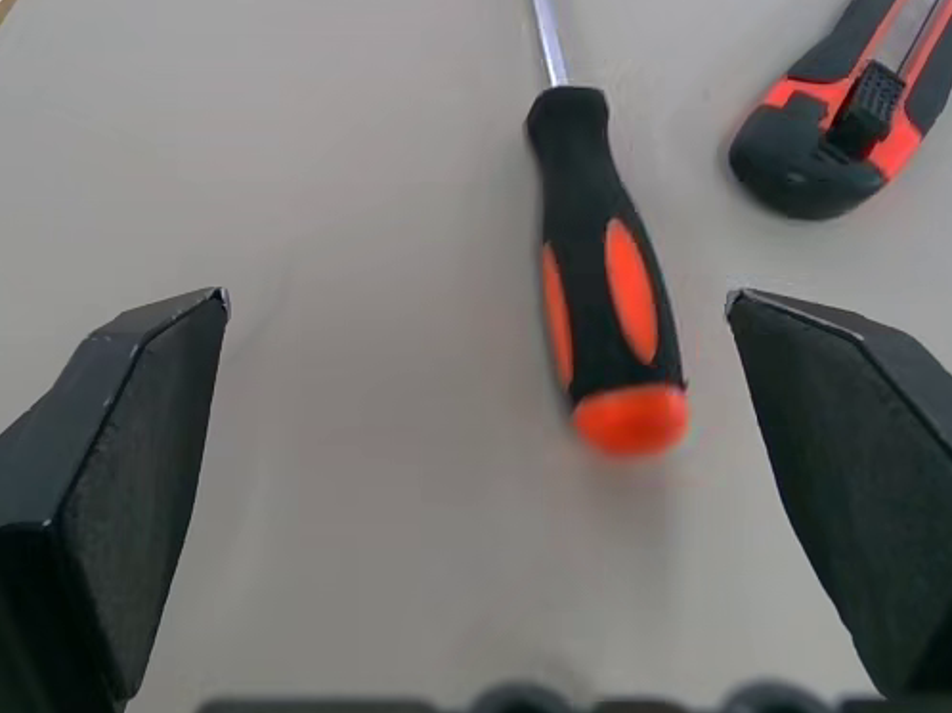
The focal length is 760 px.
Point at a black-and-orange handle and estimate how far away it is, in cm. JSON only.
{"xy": [605, 293], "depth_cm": 14.9}
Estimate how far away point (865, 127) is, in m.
0.18
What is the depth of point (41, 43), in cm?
17.3
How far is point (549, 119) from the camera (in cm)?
17.5
